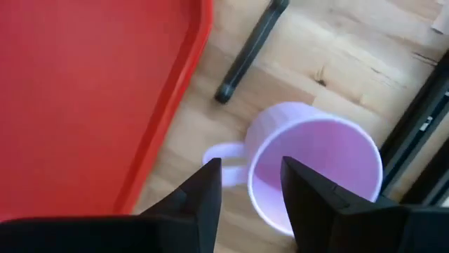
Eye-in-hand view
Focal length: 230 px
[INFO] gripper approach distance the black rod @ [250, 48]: 11.1 centimeters
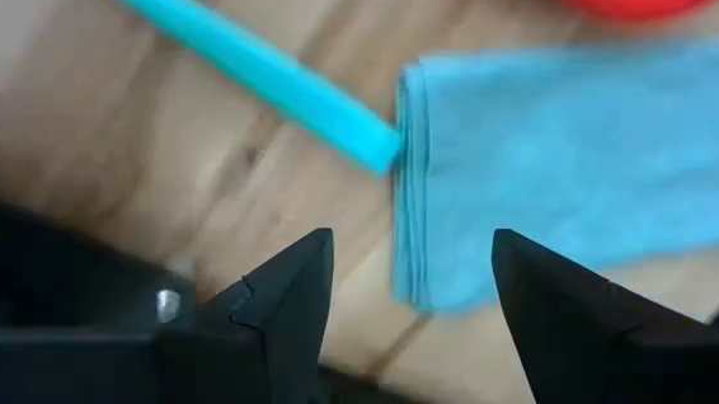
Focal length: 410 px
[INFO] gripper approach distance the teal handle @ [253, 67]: 5.3 centimeters
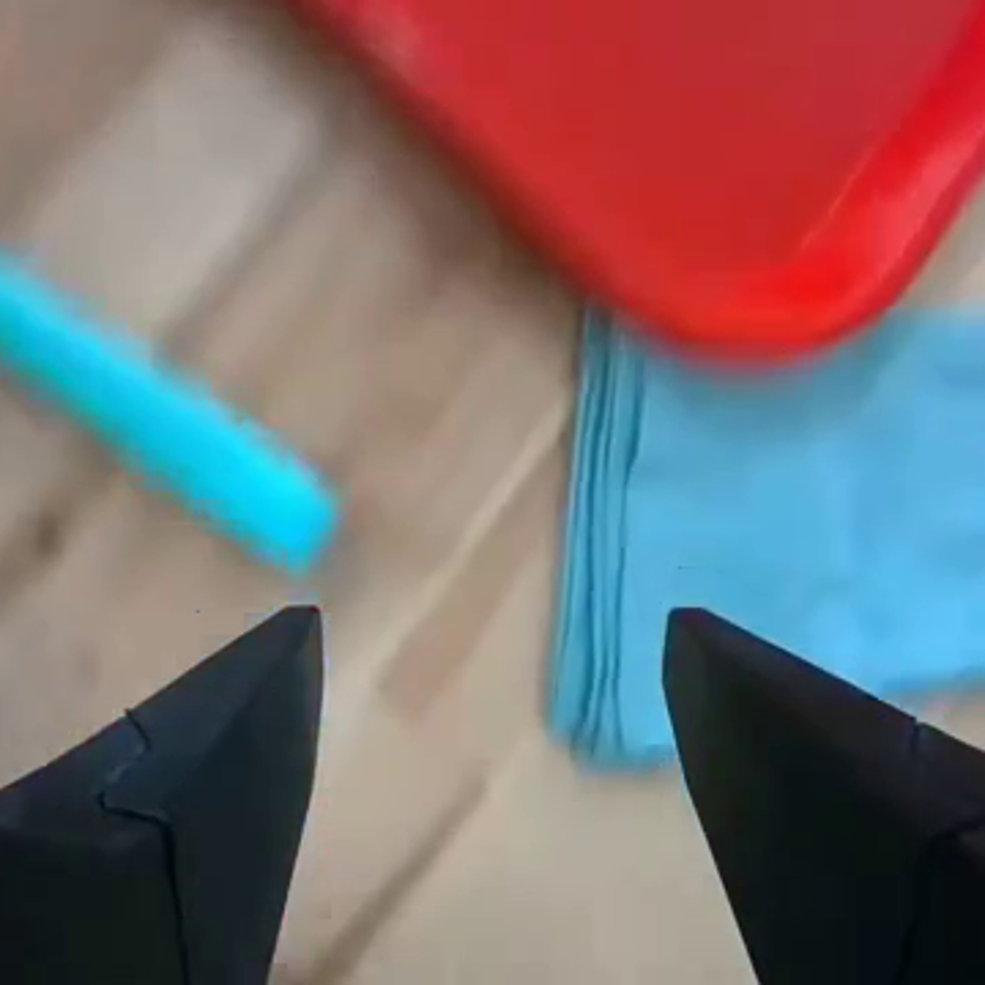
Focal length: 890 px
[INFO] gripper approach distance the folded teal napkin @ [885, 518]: 15.6 centimeters
